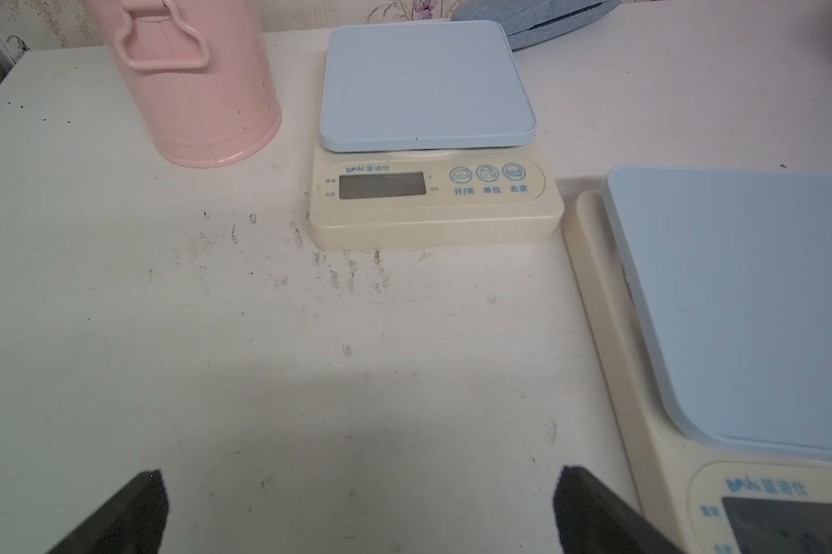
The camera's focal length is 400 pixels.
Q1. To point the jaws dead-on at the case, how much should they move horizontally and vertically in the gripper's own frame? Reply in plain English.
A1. Before approaching the case, the arm must first move 5.4 inches to the right and 4.5 inches up.

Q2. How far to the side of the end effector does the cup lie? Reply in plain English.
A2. For the fingers to line up with the cup, the hand should shift 3.4 inches to the left.

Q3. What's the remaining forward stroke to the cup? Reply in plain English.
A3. Measured along the approach axis, the fingertips are short of the cup by 6.8 inches.

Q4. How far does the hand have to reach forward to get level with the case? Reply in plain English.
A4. Moving straight along its axis, the tool tip reaches the level of the case after 11.7 inches.

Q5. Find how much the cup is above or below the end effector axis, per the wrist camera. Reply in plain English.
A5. From the hand camera's perspective, the cup is offset from the gripper centerline by 3.1 inches up.

